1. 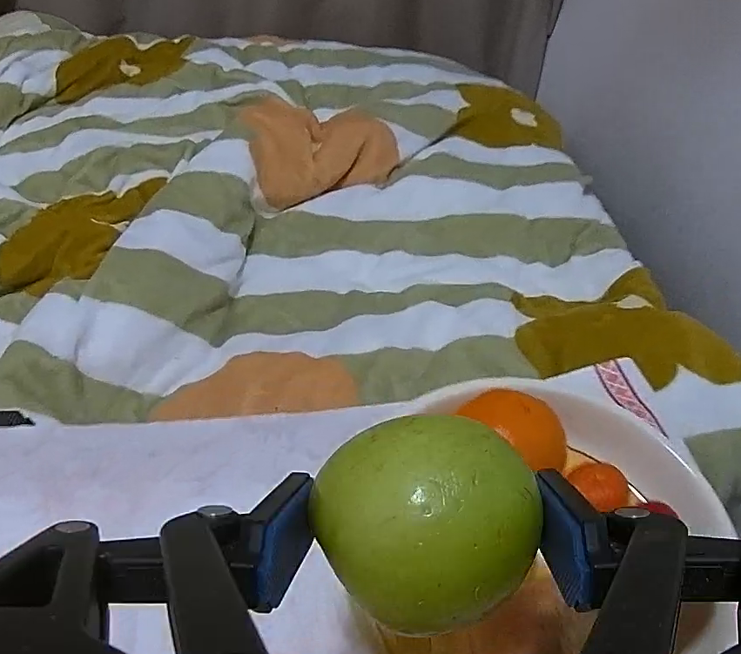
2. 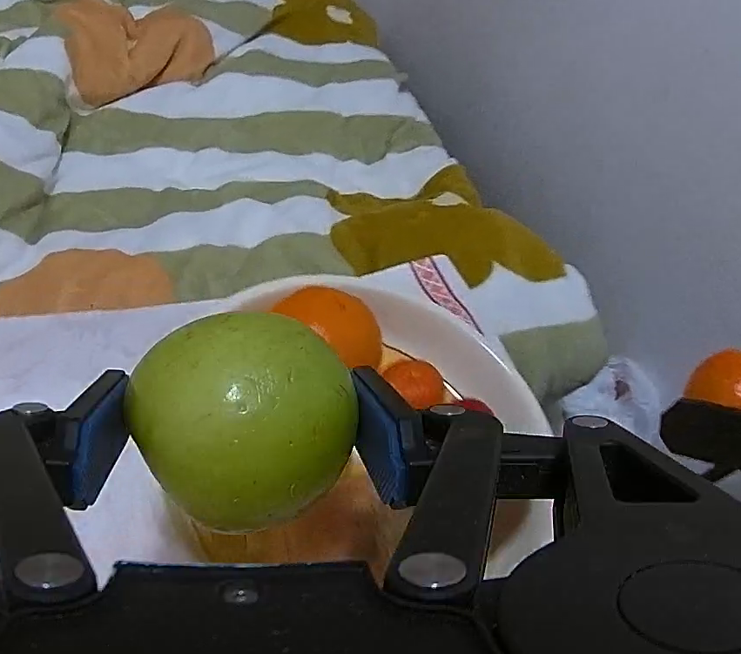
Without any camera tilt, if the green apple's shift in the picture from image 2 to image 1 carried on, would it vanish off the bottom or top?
Bottom
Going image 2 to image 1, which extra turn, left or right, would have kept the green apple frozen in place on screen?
Right
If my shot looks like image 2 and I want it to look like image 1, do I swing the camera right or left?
Left
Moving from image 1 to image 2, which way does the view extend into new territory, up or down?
Down
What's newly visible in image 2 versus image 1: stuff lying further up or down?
Down
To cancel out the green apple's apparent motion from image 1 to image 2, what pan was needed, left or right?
Left
